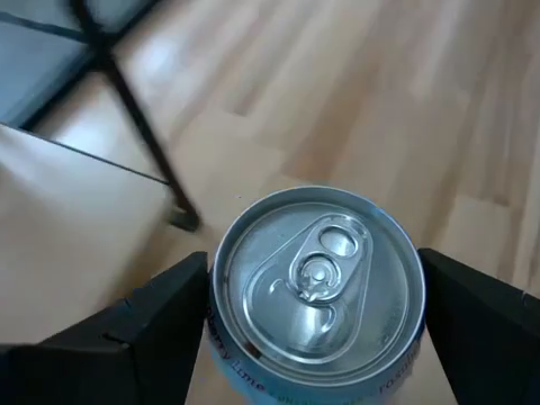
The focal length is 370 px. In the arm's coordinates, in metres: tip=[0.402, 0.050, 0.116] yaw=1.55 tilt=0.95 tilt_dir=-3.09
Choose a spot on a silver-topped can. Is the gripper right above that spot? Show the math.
Silver-topped can: pixel (315, 316)
Where the gripper would land: (312, 269)
Offset right in the picture ≈ -0.001 m
Offset up in the picture ≈ -0.018 m
Picture right, in the arm's axes = (cos(yaw), sin(yaw)) = (cos(1.55), sin(1.55)) = (0.021, 1.000)
Picture up, in the arm's axes = (-sin(yaw), cos(yaw)) = (-1.000, 0.021)
Move = offset right × picture right + offset up × picture up = -0.001 × (0.021, 1.000) + (-0.018) × (-1.000, 0.021) = (0.018, -0.001) m
Goal = tip + move = (0.402, 0.050) + (0.018, -0.001) = (0.420, 0.049) m
Distance to move = √(0.018² + (-0.001)²) = 0.018 m
Lined up (within 0.02 m)? 0.018 < 0.02, so yes
